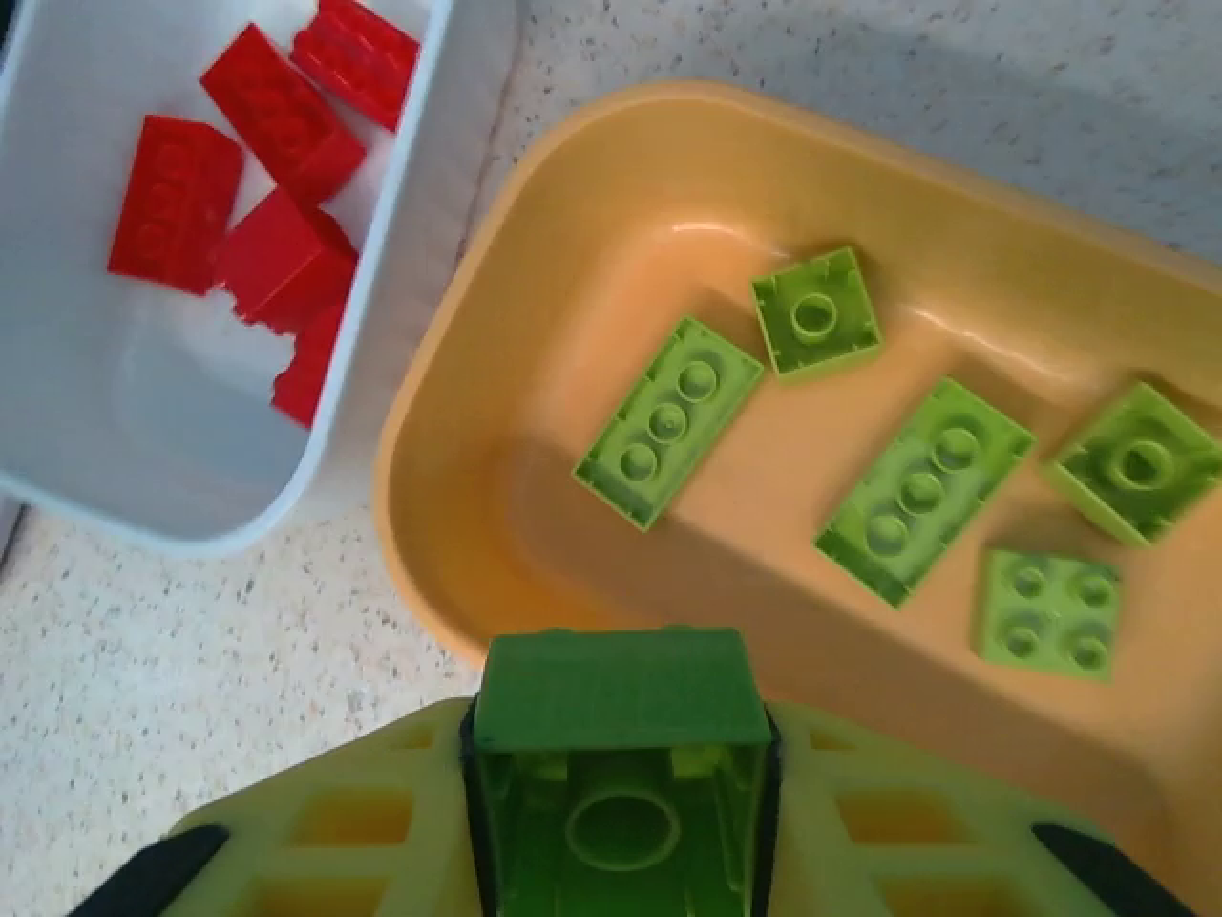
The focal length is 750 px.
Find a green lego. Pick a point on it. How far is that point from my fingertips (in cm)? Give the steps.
Where the fingertips would meet: at (624, 744), depth ≈ 9.3 cm
Green lego: at (957, 447), depth ≈ 21.8 cm
Ahead = object depth - fingertip depth = 21.8 - 9.3 = 12.5 cm
Right of the fingertips ≈ 9.9 cm
Down from the fingertips ≈ -4.0 cm
Distance = √(ahead² + right² + down²) = √(12.5² + 9.9² + (-4.0)²) = 16.4 cm
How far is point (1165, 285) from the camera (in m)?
0.17
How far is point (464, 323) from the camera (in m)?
0.22
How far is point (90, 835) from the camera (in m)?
0.31
